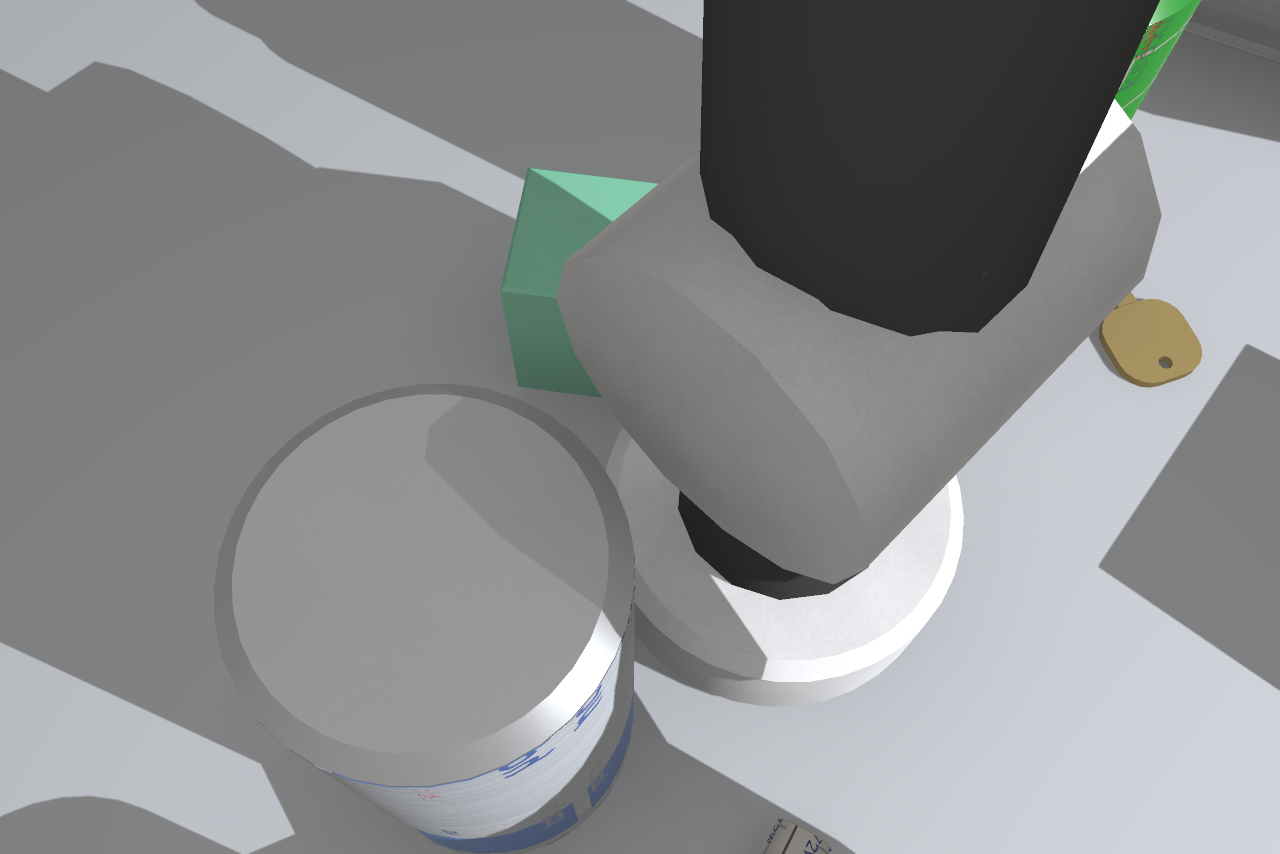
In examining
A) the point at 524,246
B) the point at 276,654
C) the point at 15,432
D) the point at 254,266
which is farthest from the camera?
the point at 254,266

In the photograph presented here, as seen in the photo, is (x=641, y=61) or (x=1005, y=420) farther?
(x=641, y=61)

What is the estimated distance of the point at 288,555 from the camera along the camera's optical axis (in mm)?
183

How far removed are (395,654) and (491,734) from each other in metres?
0.02

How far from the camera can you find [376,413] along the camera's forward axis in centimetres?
19.3

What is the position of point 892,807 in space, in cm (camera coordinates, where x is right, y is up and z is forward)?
(6.1, -9.2, 28.5)

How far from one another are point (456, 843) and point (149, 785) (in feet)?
0.29

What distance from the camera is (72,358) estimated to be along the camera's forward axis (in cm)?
33.5

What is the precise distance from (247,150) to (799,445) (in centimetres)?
26.4

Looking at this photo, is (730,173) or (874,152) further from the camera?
(730,173)

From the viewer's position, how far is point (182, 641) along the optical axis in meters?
0.30

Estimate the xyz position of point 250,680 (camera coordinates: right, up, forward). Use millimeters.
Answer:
(-58, -38, 176)

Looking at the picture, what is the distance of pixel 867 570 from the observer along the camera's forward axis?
27.3 centimetres

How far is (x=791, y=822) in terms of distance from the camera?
0.889 feet

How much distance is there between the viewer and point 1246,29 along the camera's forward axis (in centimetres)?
37.2

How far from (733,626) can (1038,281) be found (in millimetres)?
122

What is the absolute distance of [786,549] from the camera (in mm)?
194
